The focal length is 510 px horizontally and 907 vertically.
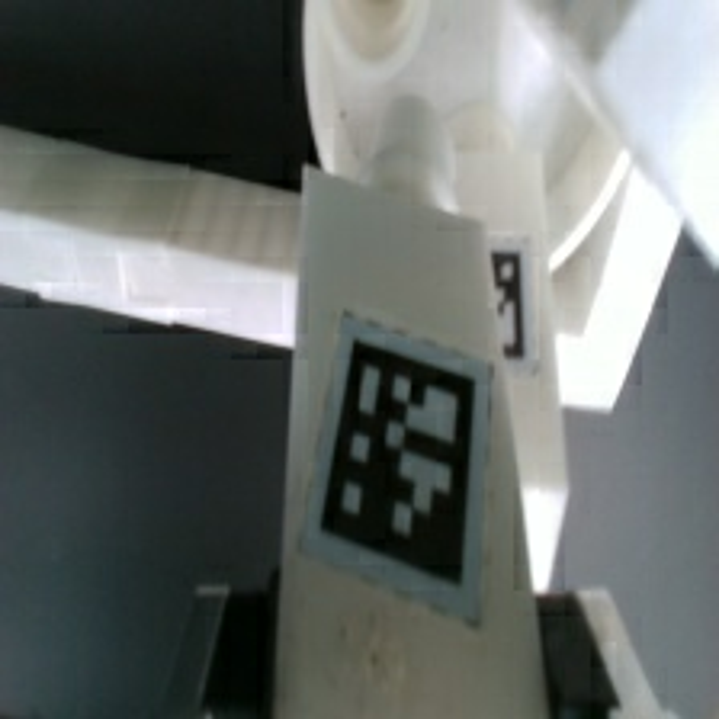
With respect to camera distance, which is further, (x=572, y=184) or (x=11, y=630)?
(x=11, y=630)

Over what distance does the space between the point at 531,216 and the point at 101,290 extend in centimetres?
15.4

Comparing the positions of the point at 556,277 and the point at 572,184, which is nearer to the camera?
the point at 572,184

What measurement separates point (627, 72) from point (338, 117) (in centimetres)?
10.4

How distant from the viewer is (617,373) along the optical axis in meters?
0.191

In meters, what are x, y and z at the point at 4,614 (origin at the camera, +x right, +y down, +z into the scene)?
(-0.254, 0.104, 0.357)

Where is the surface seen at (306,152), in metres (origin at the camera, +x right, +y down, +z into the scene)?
(-0.023, -0.044, 0.197)

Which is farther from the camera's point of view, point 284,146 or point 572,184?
point 284,146

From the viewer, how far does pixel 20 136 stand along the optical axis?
0.200m

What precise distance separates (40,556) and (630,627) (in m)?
0.367

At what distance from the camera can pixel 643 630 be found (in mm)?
306

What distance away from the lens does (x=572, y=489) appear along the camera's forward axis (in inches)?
10.33

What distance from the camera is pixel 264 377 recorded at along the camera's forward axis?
0.812 ft

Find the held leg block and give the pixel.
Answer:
[402, 450]

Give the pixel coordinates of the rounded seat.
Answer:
[402,81]

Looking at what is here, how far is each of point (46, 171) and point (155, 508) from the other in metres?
0.136

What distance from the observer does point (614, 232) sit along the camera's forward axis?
16.8 centimetres

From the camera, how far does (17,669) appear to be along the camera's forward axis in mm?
388

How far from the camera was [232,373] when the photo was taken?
248mm
